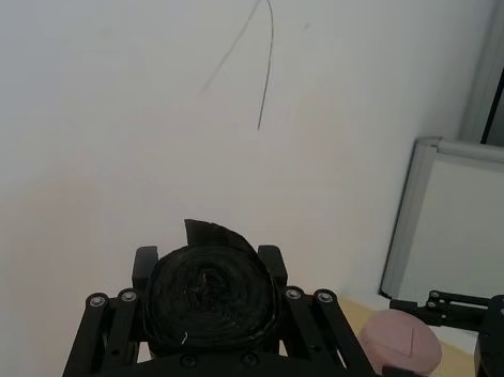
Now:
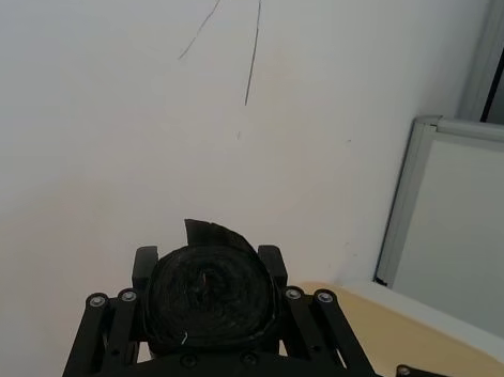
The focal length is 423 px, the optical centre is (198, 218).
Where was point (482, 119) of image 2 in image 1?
[482, 140]
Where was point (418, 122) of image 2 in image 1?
[420, 143]
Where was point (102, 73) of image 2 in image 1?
[139, 100]
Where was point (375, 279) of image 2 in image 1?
[380, 292]
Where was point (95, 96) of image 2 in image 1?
[133, 120]
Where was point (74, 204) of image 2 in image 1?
[111, 212]
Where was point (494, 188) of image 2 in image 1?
[493, 206]
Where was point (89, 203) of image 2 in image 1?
[123, 211]
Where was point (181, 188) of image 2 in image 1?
[201, 200]
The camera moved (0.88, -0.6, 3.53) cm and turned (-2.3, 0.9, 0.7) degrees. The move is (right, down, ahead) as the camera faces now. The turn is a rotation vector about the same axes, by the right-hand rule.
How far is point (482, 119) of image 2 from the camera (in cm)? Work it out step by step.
Same point in image 1: (482, 140)
Lens distortion: small
With the camera's turn undone = (482, 140) rotated by (2.3, -0.9, -0.7) degrees = (474, 120)
Parallax in x = 474 − 482 = -8 px, too small to triangulate
Depth by eye ≈ 75.5 cm
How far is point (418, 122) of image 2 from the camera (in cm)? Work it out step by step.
Same point in image 1: (420, 143)
Lens distortion: small
With the camera's turn undone = (420, 143) rotated by (2.3, -0.9, -0.7) degrees = (412, 123)
Parallax in x = 412 − 418 = -6 px, too small to triangulate
Depth by eye ≈ 61.4 cm
